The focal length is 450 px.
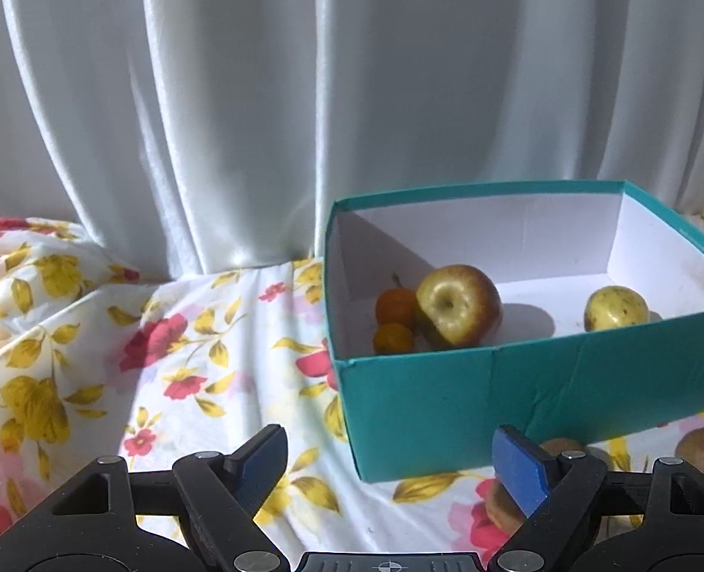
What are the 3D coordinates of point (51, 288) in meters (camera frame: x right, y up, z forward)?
(-0.308, 0.004, 0.383)

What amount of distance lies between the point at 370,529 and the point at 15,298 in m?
0.38

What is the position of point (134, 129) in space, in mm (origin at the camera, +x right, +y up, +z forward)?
(-234, 170, 418)

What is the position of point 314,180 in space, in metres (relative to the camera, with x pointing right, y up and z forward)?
(-0.040, 0.110, 0.460)

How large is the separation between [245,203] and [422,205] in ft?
0.61

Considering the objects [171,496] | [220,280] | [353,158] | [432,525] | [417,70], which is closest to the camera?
[171,496]

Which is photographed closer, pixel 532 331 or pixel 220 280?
pixel 532 331

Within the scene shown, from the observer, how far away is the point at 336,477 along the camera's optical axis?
0.876ft

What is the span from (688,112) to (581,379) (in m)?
0.45

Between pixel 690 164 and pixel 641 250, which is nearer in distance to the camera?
pixel 641 250

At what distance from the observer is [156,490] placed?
8.4 cm

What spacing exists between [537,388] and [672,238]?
216 millimetres

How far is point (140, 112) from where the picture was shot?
16.16 inches

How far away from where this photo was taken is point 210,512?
0.236ft

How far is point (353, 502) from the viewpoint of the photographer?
25.2cm

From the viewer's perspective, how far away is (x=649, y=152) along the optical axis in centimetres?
46.0

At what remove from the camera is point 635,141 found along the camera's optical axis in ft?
1.48

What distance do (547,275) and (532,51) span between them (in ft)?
0.79

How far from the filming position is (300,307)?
0.43 m

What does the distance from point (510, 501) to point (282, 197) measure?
1.187 feet

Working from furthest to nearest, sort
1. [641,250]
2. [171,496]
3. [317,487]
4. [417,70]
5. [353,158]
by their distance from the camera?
[353,158], [417,70], [641,250], [317,487], [171,496]

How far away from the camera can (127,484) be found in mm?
78

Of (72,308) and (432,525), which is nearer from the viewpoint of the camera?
(432,525)
